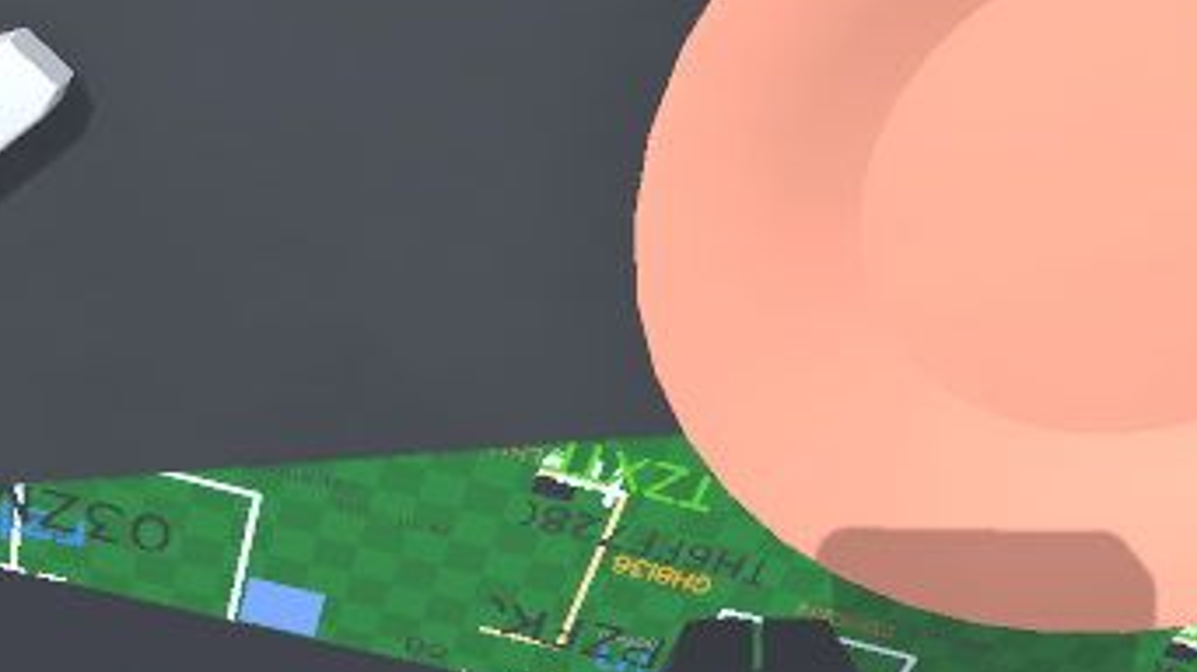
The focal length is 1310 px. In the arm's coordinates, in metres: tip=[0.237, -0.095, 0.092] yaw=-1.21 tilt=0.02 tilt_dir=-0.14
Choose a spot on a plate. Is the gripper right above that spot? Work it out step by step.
Plate: pixel (1163, 159)
Where the gripper would land: (742, 153)
Gap right in the image ≈ 0.076 m
Gap up in the image ≈ -0.009 m
Image right, in the arm's axes = (cos(yaw), sin(yaw)) = (cos(-1.21), sin(-1.21)) = (0.353, -0.936)
Image up, in the arm's axes = (-sin(yaw), cos(yaw)) = (0.936, 0.353)
Move = gap right · image right + gap up · image up = 0.076 · (0.353, -0.936) + (-0.009) · (0.936, 0.353) = (0.018, -0.074) m
New position = tip + move = (0.237, -0.095) + (0.018, -0.074) = (0.255, -0.169) m
Distance to move = √(0.018² + (-0.074)²) = 0.076 m
Lined up (within 0.02 m)? 0.076 ≥ 0.02, so no
